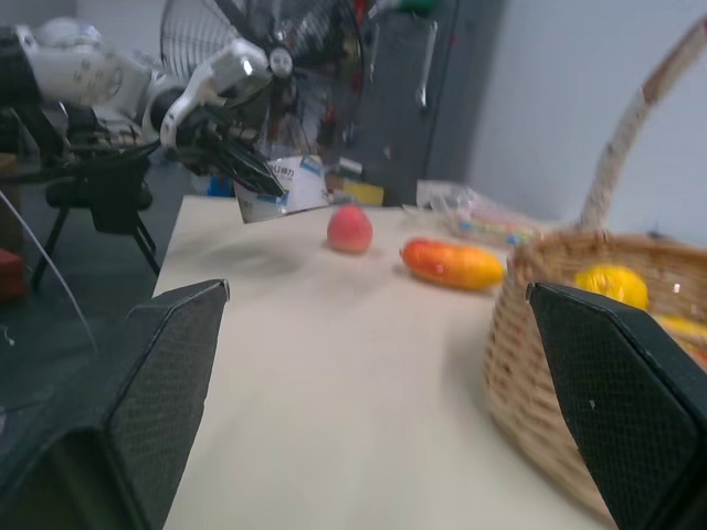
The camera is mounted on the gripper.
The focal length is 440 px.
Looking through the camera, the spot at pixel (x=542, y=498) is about 21 cm away.
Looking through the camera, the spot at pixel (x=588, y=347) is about 8 cm away.
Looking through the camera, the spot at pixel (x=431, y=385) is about 29 cm away.
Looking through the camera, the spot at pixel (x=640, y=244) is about 32 cm away.
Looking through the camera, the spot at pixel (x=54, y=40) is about 34 cm away.
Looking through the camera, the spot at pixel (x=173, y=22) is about 92 cm away.
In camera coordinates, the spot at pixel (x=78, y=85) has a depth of 36 cm.
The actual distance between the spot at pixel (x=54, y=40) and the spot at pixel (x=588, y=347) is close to 43 cm.
